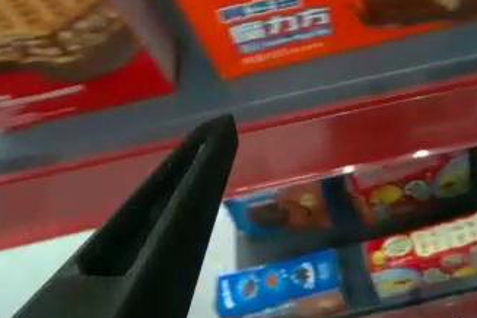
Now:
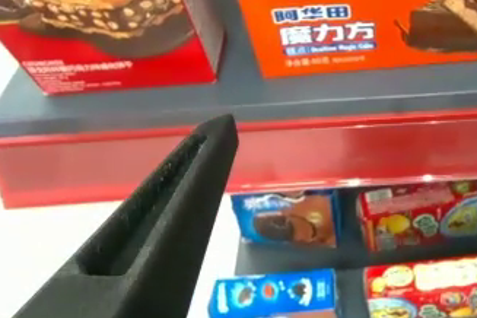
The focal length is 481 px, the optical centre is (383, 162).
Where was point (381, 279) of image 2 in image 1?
[381, 251]
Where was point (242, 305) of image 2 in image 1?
[248, 298]
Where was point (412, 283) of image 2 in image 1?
[411, 251]
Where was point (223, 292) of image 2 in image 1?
[228, 288]
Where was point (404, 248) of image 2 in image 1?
[399, 216]
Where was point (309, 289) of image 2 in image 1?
[312, 272]
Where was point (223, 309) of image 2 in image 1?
[230, 305]
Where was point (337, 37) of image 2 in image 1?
[291, 27]
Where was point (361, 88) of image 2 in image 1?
[324, 76]
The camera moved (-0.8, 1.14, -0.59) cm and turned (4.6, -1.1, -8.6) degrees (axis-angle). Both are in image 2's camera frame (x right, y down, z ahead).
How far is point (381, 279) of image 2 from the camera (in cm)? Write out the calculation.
In image 1: (381, 251)
Lens distortion: small
With the camera's turn undone = (381, 251) rotated by (-4.6, 1.1, 8.6) degrees = (374, 291)
Parallax in y = 291 - 279 = 12 px
Pixels from centre = 291 - 162 = 129 px
Depth = (focal length · move down - pixels from centre · move ahead) / parallax = (481 · 1.14 - 129 · (-0.59)) / 12 = (548.34 - (-76.11)) / 12 = 624.45 / 12 = 52.0 cm
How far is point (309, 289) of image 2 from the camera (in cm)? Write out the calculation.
In image 1: (312, 272)
Lens distortion: small
With the camera's turn undone = (312, 272) rotated by (-4.6, 1.1, 8.6) degrees = (301, 301)
Parallax in y = 301 - 289 = 12 px
Pixels from centre = 301 - 162 = 139 px
Depth = (focal length · move down - pixels from centre · move ahead) / parallax = (481 · 1.14 - 139 · (-0.59)) / 12 = (548.34 - (-82.01)) / 12 = 630.35 / 12 = 52.5 cm
